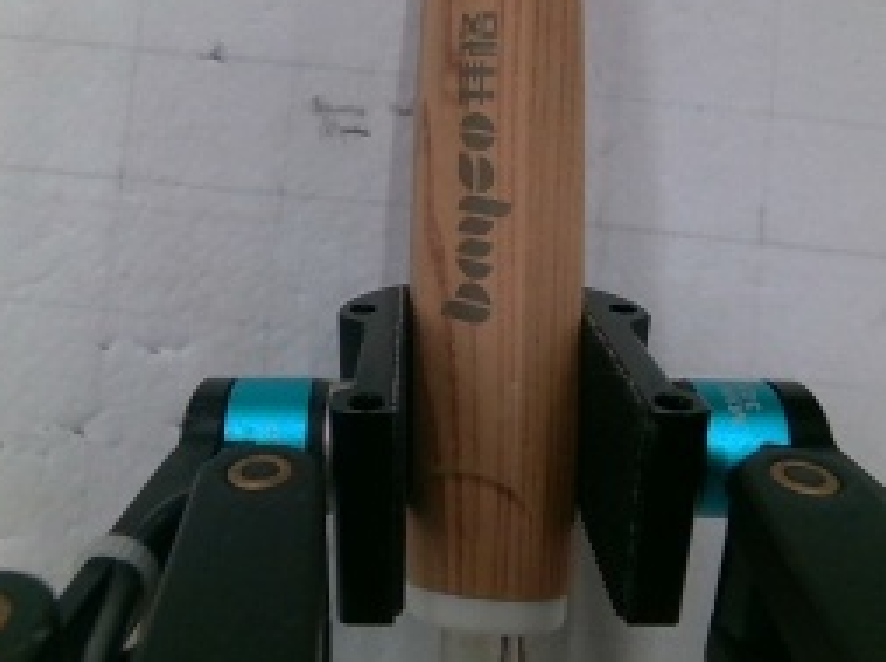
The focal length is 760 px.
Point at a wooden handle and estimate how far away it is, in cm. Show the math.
Location: (499, 166)
Edges: (414, 260), (583, 260)
Size in the image = 583 - 414 = 169 px
Physical size ≈ 1.8 cm
Depth = focal length · physical size / size in the image = 760 · 1.8 / 169 = 8.1 cm
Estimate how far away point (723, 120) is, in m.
0.112
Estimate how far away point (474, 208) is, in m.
0.081
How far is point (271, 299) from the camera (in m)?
0.111
